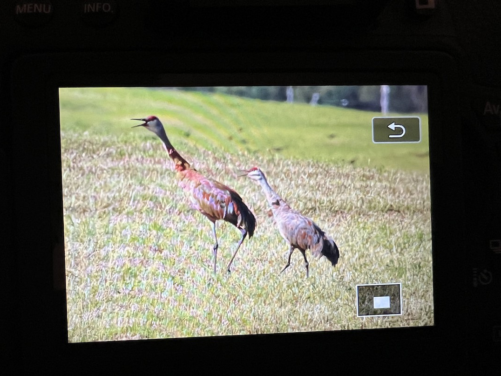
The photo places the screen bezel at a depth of 9.6 centimeters.
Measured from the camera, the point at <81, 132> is 9.2 centimeters away.
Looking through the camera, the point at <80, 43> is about 9.4 centimeters away.
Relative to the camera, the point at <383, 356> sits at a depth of 9.7 centimeters.
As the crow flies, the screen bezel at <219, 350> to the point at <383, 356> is 2.9 centimeters.
